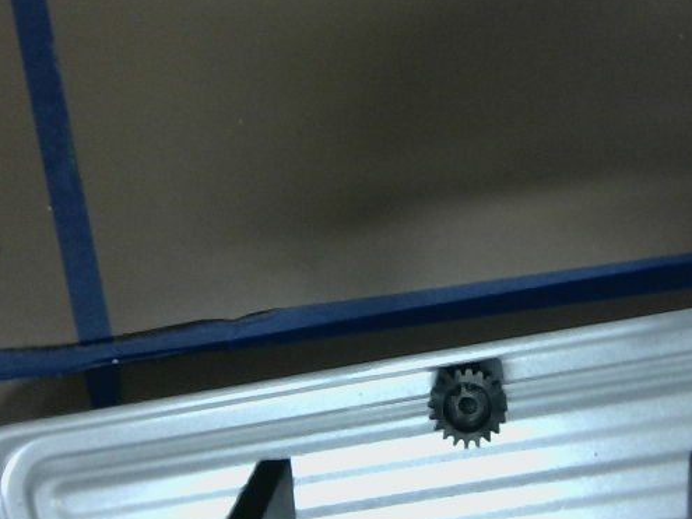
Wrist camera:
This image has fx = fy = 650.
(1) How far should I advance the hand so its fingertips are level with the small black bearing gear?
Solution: about 18 millimetres
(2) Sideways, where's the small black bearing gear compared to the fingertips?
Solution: 4 millimetres left
